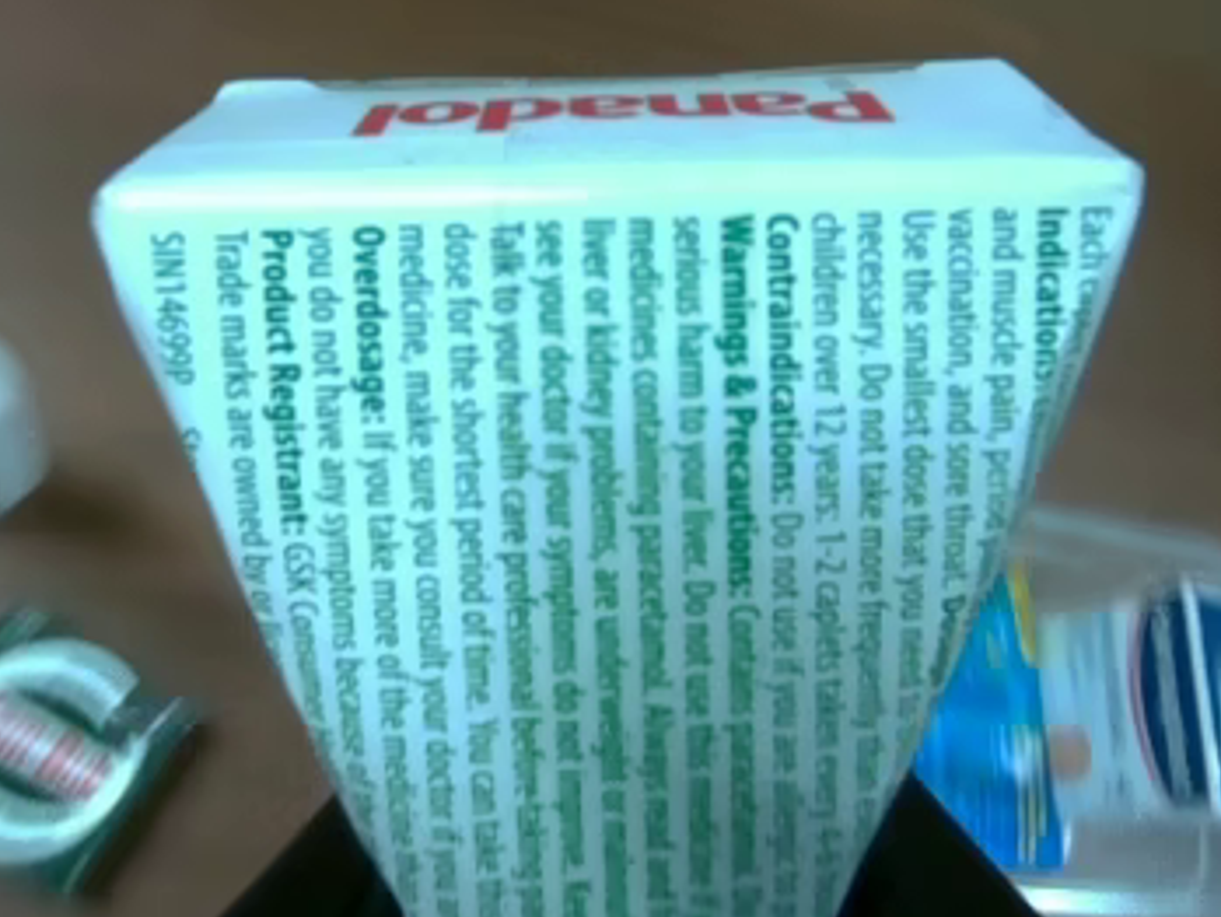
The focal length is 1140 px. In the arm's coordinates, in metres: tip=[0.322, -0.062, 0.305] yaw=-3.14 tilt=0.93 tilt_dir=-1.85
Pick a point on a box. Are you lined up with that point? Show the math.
Box: at (617, 344)
Spot straight below the gripper: (634, 750)
Offset right in the picture ≈ -0.018 m
Offset up in the picture ≈ 0.015 m
Picture right, in the arm's axes = (cos(yaw), sin(yaw)) = (cos(-3.14), sin(-3.14)) = (-1.000, -0.002)
Picture up, in the arm's axes = (-sin(yaw), cos(yaw)) = (0.002, -1.000)
Move = offset right * picture right + offset up * picture up = -0.018 * (-1.000, -0.002) + 0.015 * (0.002, -1.000) = (0.018, -0.015) m
Target = tip + move = (0.322, -0.062) + (0.018, -0.015) = (0.340, -0.077) m
Length of the move = sqrt(0.018^2 + (-0.015)^2) = 0.023 m
Lined up (within 0.02 m)? 0.023 >= 0.02, so no
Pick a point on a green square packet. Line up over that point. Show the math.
Green square packet: at (26, 771)
Spot straight below the gripper: (634, 750)
Offset right in the picture ≈ -0.080 m
Offset up in the picture ≈ 0.011 m
Picture right, in the arm's axes = (cos(yaw), sin(yaw)) = (cos(-3.14), sin(-3.14)) = (-1.000, -0.002)
Picture up, in the arm's axes = (-sin(yaw), cos(yaw)) = (0.002, -1.000)
Move = offset right * picture right + offset up * picture up = -0.080 * (-1.000, -0.002) + 0.011 * (0.002, -1.000) = (0.080, -0.011) m
Target = tip + move = (0.322, -0.062) + (0.080, -0.011) = (0.402, -0.073) m
Length of the move = sqrt(0.080^2 + (-0.011)^2) = 0.081 m
Lined up already (within 0.02 m)? 0.081 >= 0.02, so no
